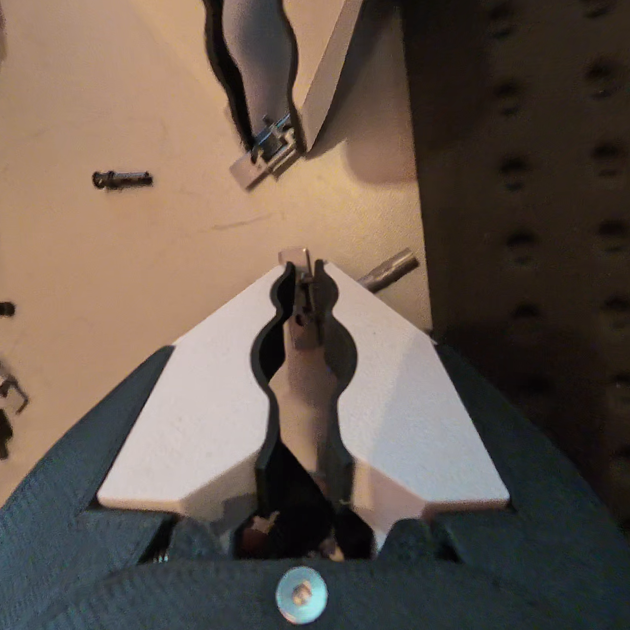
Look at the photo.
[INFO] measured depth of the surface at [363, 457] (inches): 3
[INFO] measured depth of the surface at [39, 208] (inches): 7
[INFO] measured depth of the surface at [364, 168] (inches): 6
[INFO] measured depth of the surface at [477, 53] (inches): 5
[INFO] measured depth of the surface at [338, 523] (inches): 6
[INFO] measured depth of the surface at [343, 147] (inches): 6
